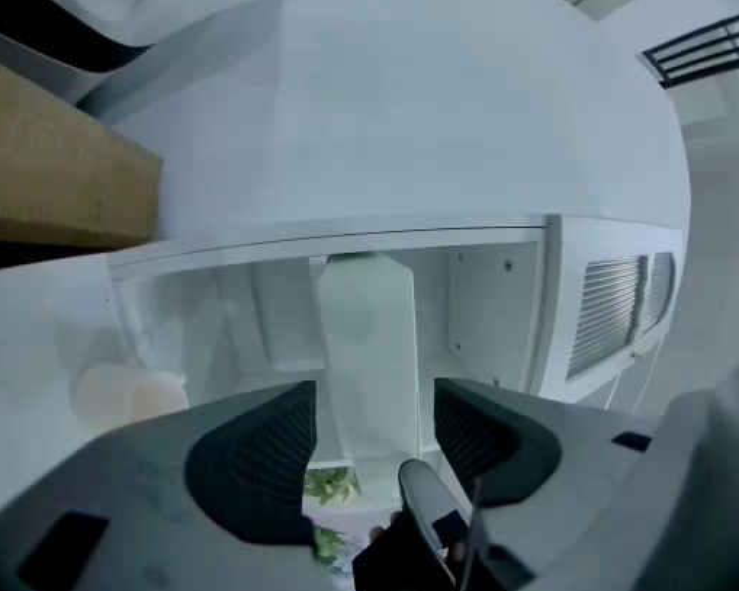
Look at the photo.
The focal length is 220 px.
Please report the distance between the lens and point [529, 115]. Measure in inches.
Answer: 14.4 in
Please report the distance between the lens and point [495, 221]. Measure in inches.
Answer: 7.4 in
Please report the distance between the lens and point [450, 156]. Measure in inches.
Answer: 14.8 in
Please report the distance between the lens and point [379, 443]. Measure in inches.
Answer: 6.3 in
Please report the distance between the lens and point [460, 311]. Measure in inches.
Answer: 15.6 in
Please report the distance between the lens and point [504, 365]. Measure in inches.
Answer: 11.1 in
